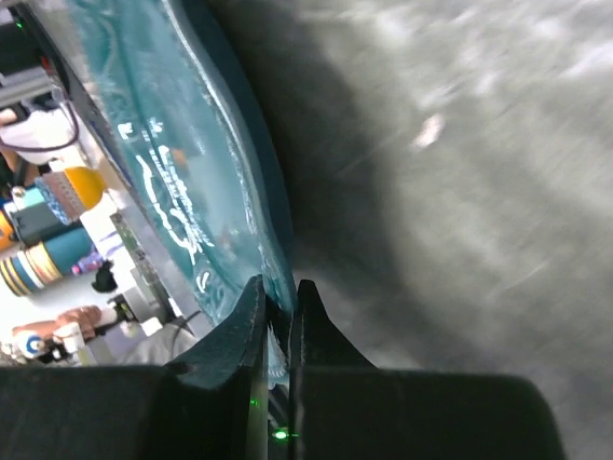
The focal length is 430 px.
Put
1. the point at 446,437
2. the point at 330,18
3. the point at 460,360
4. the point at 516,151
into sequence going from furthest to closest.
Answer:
the point at 460,360 > the point at 330,18 > the point at 516,151 > the point at 446,437

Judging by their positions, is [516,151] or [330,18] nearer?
[516,151]

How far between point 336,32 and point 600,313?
71mm

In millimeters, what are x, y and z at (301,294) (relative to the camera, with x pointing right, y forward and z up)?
(-1, 123, -19)

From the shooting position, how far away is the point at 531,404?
0.031 m

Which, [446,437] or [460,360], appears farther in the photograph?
[460,360]

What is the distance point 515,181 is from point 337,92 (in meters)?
0.045

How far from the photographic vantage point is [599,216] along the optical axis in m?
0.061

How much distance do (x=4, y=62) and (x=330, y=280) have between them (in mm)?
620

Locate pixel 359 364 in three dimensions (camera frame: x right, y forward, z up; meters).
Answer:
(0.010, 0.078, -0.025)

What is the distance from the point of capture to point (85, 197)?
1048 mm

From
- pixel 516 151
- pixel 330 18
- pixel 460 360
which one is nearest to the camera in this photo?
pixel 516 151

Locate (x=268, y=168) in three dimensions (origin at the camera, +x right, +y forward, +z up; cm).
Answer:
(-1.1, 11.9, 1.7)

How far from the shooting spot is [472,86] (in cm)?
6.8

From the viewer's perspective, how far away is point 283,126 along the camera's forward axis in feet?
0.416

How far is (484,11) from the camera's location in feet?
0.200

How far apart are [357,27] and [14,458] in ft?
0.272

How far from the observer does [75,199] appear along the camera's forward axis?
1.036 m

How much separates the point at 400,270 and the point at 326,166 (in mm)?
34

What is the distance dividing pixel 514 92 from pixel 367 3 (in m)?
0.032

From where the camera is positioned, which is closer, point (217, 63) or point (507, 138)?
point (507, 138)

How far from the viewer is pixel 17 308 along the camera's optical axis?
3.144 meters

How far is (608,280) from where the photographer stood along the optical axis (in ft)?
0.213
